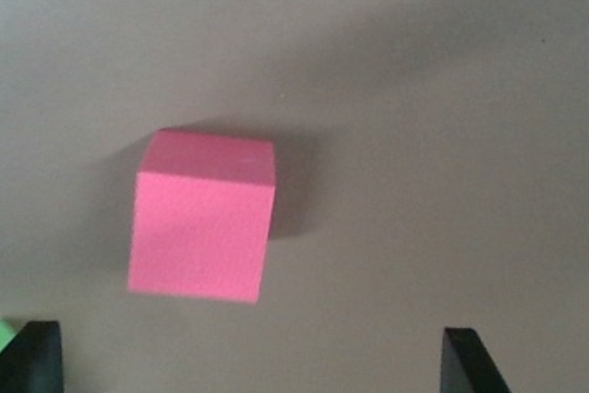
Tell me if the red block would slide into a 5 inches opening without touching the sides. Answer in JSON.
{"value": true}
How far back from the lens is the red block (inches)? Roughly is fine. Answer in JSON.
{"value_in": 11}
